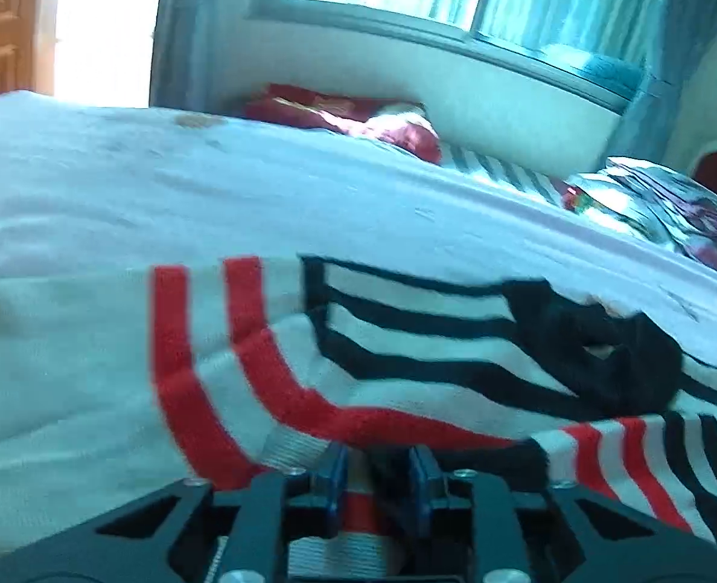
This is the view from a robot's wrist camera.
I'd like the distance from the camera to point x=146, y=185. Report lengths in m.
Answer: 0.309 m
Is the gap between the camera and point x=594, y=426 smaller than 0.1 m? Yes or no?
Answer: no
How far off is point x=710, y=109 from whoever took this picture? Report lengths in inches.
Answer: 56.4 in
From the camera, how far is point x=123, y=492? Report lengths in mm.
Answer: 123 mm
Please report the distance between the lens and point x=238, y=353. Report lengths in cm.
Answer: 18.7 cm
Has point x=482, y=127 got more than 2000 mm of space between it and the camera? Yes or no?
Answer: no
